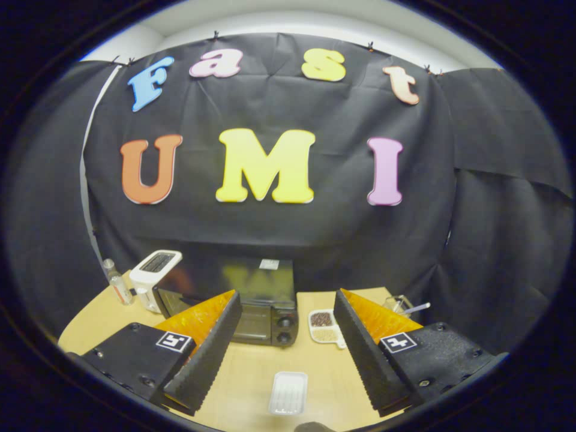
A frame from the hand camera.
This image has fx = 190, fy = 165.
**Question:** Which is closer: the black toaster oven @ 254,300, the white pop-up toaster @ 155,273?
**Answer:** black toaster oven

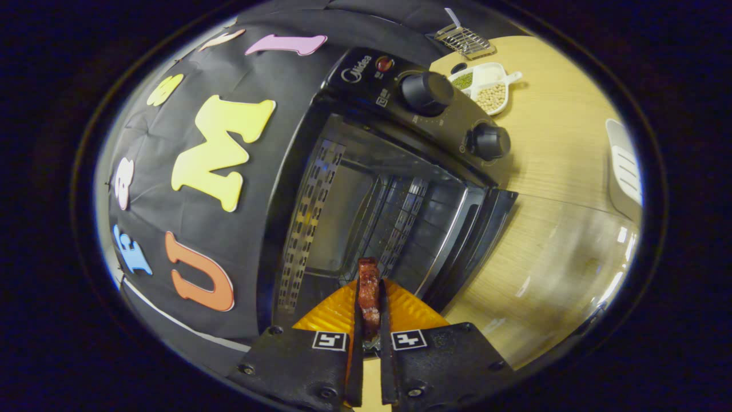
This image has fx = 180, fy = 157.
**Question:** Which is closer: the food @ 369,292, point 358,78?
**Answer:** point 358,78

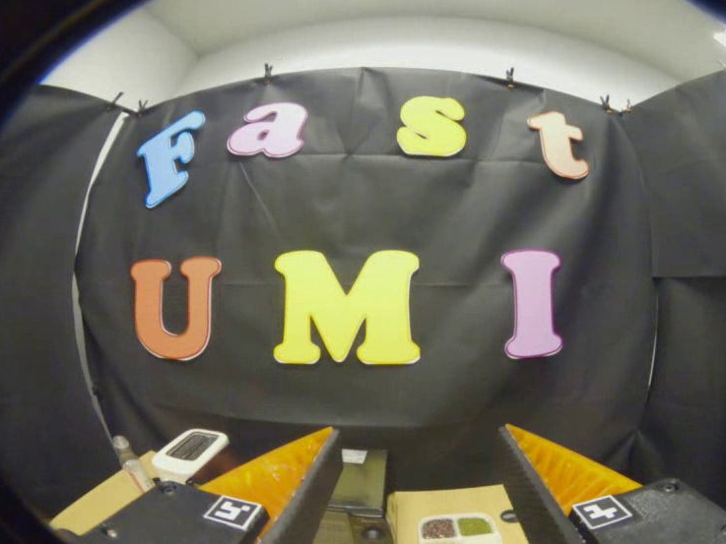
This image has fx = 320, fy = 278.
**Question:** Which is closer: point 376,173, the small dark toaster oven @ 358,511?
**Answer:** small dark toaster oven @ 358,511

